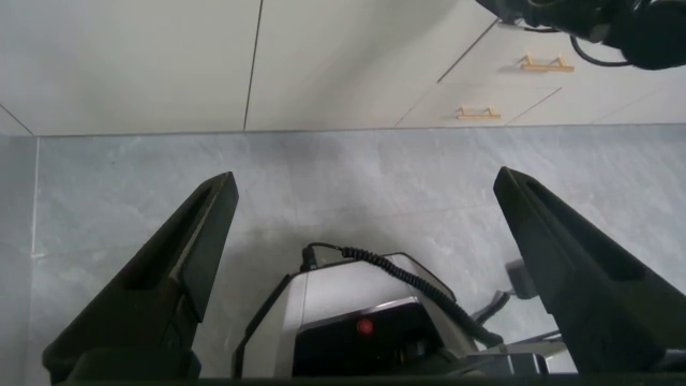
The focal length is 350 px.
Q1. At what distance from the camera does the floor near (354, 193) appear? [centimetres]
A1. around 94.6 cm

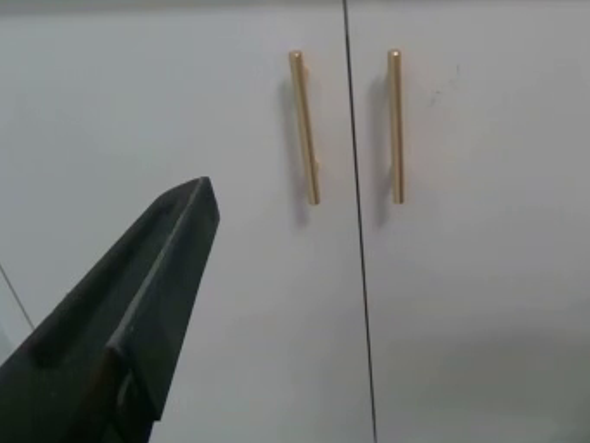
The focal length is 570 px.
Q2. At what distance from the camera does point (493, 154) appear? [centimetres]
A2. around 48.4 cm

